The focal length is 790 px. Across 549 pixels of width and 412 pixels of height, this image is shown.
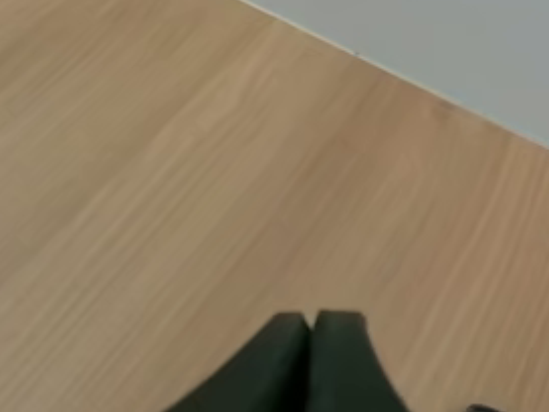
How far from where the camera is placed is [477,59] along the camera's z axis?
47.5 centimetres

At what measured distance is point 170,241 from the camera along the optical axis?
433mm

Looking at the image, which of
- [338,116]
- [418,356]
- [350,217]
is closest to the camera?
[418,356]

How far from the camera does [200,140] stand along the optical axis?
47.5 centimetres

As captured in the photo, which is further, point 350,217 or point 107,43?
point 107,43

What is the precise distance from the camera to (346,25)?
0.515 meters

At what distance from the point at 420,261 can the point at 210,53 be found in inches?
7.76

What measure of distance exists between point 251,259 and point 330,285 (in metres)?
0.044

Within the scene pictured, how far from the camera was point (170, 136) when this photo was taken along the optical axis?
0.474 metres

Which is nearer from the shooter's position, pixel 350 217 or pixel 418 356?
pixel 418 356

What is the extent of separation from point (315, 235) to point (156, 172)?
97 mm

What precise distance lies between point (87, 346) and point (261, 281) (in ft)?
0.290

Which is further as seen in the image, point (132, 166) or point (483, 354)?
point (132, 166)

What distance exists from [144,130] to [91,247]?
3.27 inches

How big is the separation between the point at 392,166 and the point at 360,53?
0.096 metres

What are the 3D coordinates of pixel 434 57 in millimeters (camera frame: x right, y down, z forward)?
(103, -96, 492)

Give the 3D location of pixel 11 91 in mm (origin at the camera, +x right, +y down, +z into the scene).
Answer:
(-152, -68, 485)

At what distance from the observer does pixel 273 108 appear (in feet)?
1.624

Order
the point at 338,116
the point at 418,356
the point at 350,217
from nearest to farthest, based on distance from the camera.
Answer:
the point at 418,356
the point at 350,217
the point at 338,116

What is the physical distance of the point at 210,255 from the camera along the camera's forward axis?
430 millimetres

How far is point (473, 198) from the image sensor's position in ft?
1.525

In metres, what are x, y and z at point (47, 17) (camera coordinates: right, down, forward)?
(-0.145, -0.123, 0.524)

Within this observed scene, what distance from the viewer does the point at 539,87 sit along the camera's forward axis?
1.521 feet
